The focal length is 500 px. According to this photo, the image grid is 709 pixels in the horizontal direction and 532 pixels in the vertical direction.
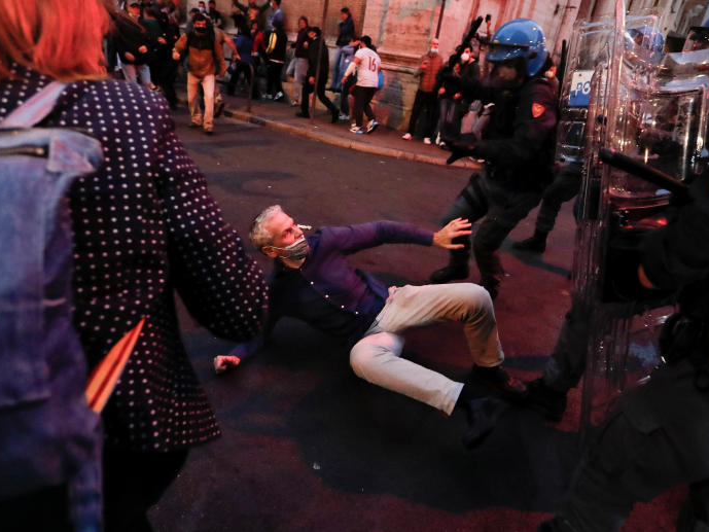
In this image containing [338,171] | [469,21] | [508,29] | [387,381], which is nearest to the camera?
[387,381]

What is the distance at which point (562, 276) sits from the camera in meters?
4.63

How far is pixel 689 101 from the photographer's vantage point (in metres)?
2.02

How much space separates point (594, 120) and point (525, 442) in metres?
1.57

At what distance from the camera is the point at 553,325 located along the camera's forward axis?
12.3ft

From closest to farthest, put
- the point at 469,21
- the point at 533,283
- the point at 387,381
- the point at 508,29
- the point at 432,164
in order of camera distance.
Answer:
1. the point at 387,381
2. the point at 508,29
3. the point at 533,283
4. the point at 432,164
5. the point at 469,21

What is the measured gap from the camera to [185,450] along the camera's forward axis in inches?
45.3

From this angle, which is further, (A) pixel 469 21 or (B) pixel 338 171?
(A) pixel 469 21

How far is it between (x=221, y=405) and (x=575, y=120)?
137 inches

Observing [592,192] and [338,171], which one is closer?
[592,192]

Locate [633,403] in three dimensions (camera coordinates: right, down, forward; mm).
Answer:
(839, 416, 1534)

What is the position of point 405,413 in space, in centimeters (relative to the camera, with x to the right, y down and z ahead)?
(27, 77, 264)

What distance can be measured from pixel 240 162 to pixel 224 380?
4.46m

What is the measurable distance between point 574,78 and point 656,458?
3.23m

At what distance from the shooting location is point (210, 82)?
304 inches

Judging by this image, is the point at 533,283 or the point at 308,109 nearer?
the point at 533,283

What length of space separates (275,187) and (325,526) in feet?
14.1

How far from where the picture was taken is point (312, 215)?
16.7ft

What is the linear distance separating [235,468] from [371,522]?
635 mm

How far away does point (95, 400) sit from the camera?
84 cm

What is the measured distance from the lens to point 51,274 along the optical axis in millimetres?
685

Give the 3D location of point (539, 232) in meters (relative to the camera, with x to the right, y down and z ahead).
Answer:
(1.81, -0.33, 4.95)

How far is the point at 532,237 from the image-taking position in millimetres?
5131
